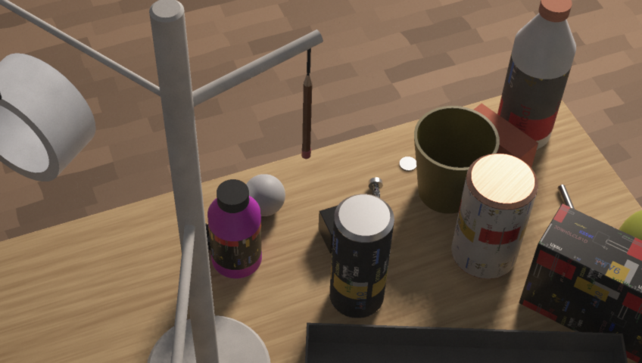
I need to know if the can at x=360, y=255 is closer than 1700 mm to the camera.
Options: Yes | No
Answer:
Yes
Please report the distance between the lens and the cup at x=451, y=147.
Options: 4609 mm | 1113 mm | 2265 mm | 547 mm
Answer:
1113 mm
Compute the depth of the bottle at x=235, y=231 in camera coordinates.
Options: 1680 mm | 578 mm | 986 mm | 2865 mm
Answer:
986 mm
How far is the point at x=169, y=173 beyond the point at x=230, y=252 as seen from the camera?
Options: 271 mm | 1052 mm | 534 mm | 2074 mm
Answer:
1052 mm
Find the depth of the point at x=507, y=187.
Options: 969 mm | 1512 mm
Answer:
969 mm
How far back from the lens is the point at x=475, y=357?
Options: 1815 mm | 993 mm
Answer:
993 mm
Say the depth of the point at x=602, y=146.
Options: 2136 mm | 7241 mm | 4820 mm | 3208 mm
Answer:
2136 mm
whats closer to the camera the point at x=22, y=37 or the point at x=514, y=134
Options: the point at x=514, y=134 | the point at x=22, y=37
Answer:
the point at x=514, y=134
